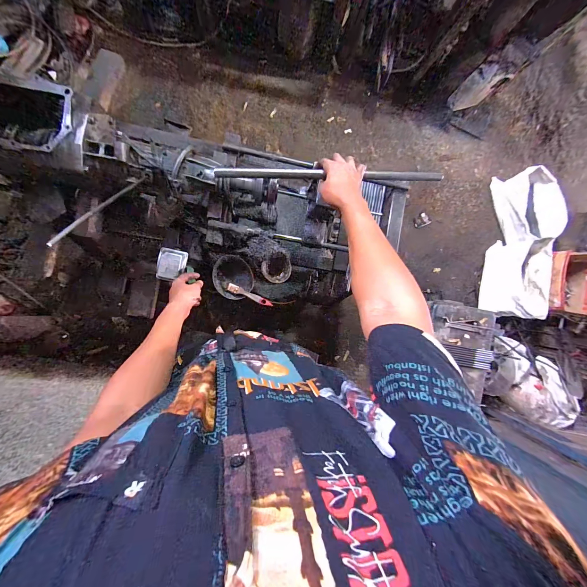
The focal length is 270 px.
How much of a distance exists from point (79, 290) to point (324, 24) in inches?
70.10

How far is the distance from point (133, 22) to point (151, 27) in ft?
0.28

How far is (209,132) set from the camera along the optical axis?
141.9 cm

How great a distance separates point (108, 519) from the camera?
0.17m

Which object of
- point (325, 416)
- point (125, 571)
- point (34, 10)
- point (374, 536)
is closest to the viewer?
point (125, 571)

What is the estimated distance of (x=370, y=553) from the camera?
0.539 feet

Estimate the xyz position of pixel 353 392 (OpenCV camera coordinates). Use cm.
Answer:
(7.7, 12.7, 34.5)

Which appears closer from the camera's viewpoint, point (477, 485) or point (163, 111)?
point (477, 485)

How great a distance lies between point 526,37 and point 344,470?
75.52 inches

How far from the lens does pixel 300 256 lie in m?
0.86

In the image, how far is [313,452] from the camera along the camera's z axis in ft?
0.75

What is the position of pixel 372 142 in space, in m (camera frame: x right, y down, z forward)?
(0.451, -0.865, 1.552)

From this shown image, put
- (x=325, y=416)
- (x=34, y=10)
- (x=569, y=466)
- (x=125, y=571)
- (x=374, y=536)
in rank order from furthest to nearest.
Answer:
1. (x=34, y=10)
2. (x=569, y=466)
3. (x=325, y=416)
4. (x=374, y=536)
5. (x=125, y=571)

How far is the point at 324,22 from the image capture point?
131.7 cm

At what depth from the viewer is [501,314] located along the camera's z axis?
56.96 inches

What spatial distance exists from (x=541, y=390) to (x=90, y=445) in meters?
1.90

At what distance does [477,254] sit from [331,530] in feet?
6.34

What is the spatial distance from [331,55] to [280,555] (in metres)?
1.86

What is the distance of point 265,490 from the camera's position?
0.20 meters

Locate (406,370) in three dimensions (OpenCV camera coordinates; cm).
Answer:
(11.3, 7.7, 27.3)

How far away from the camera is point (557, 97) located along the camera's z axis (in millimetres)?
1783

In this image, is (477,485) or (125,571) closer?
(125,571)
